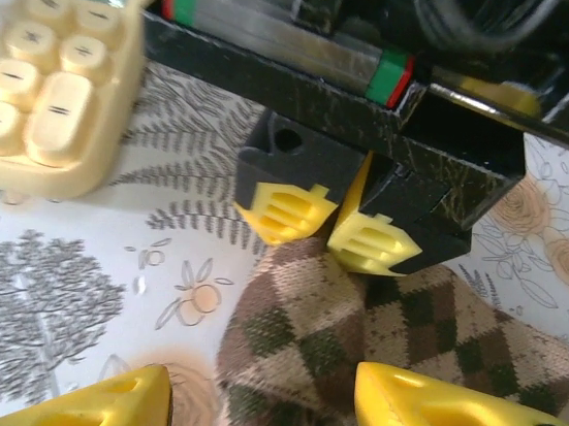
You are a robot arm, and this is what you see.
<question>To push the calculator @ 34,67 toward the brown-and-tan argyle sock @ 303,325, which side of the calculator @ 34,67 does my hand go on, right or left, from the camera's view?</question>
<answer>left</answer>
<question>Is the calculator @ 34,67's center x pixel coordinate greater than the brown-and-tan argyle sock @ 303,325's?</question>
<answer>no</answer>
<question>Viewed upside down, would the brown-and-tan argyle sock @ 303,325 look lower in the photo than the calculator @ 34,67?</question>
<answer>no</answer>
